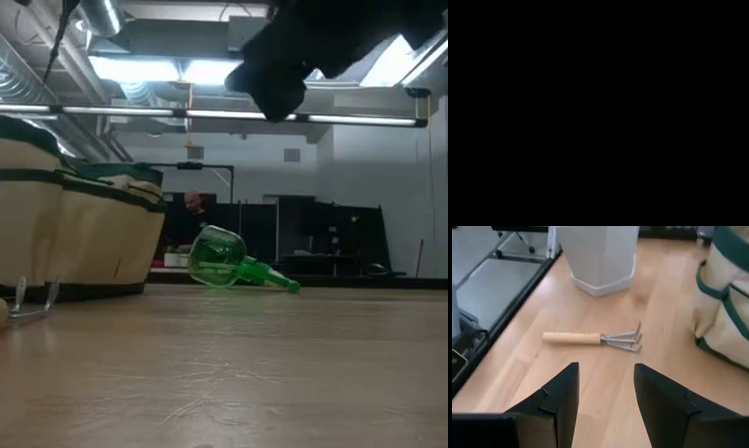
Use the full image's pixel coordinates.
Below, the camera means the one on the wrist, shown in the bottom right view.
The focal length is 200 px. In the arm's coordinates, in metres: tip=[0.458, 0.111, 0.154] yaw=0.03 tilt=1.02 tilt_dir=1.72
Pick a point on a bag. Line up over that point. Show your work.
Bag: pixel (748, 307)
Going straight down, the gripper lands at: (623, 437)
Offset right in the image ≈ 0.135 m
Offset up in the image ≈ 0.093 m
Image right, in the arm's axes = (cos(yaw), sin(yaw)) = (cos(0.03), sin(0.03)) = (1.000, 0.030)
Image up, in the arm's axes = (-sin(yaw), cos(yaw)) = (-0.030, 1.000)
Move = offset right · image right + offset up · image up = 0.135 · (1.000, 0.030) + 0.093 · (-0.030, 1.000) = (0.132, 0.097) m
Goal = tip + move = (0.458, 0.111) + (0.132, 0.097) = (0.590, 0.208) m
Distance to move = √(0.132² + 0.097²) = 0.164 m
Lined up before the move (within 0.02 m)? 0.164 ≥ 0.02, so no
